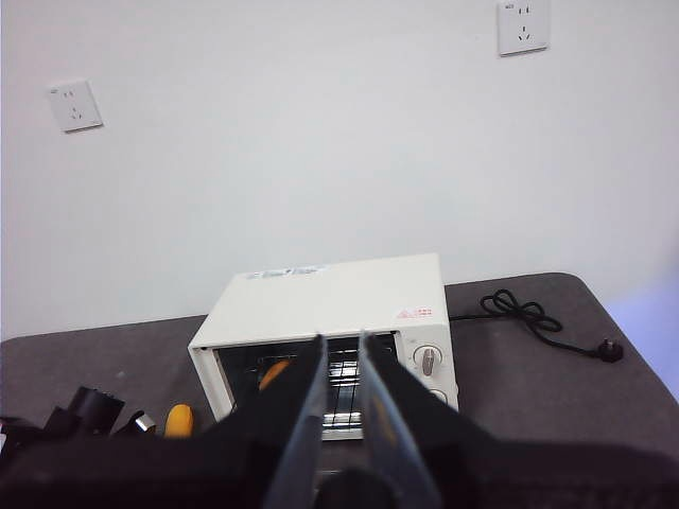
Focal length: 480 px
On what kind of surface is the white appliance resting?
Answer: It is resting on a dark grey surface set against a white wall.
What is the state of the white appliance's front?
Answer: The front of the appliance is open, exposing its interior.
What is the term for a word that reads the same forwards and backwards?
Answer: A palindrome.
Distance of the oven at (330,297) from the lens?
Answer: I'd estimate 71.3 cm.
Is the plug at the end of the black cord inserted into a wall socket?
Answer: No, the plug is lying loose on the surface.
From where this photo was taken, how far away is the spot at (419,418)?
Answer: About 8.6 cm from the camera.
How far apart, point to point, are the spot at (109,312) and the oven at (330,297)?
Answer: Just about 71.5 cm.
